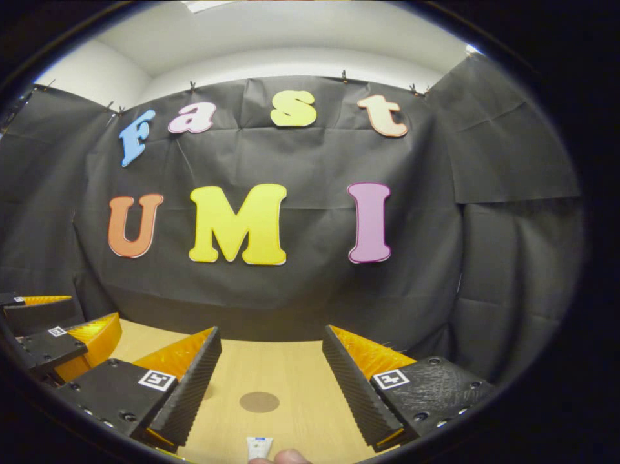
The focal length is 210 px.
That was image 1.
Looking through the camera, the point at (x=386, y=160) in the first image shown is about 756mm away.
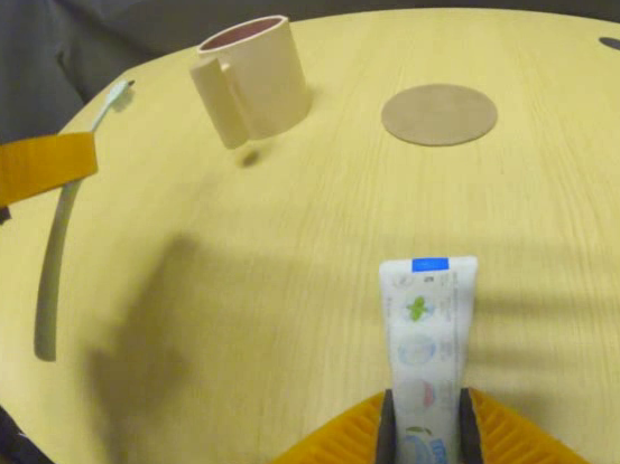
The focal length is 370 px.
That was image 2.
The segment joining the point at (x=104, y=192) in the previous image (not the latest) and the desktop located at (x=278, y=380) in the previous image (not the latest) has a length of 1129mm.
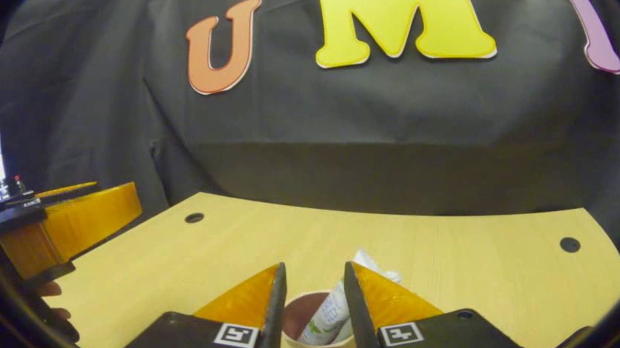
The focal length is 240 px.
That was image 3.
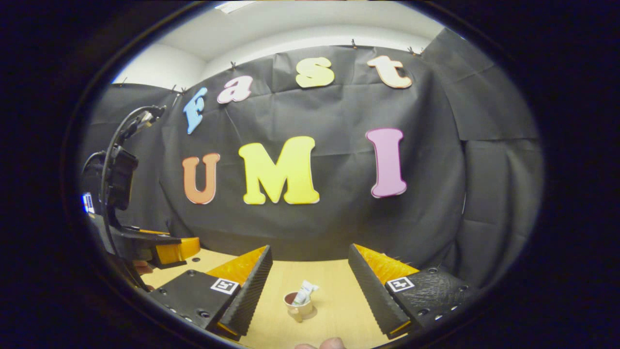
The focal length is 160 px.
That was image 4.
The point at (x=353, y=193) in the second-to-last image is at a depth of 460mm.
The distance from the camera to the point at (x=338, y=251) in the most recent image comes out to 612mm.
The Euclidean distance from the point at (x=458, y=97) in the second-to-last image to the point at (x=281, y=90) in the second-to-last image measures 342mm.
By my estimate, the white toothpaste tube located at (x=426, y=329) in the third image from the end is 124mm from the camera.
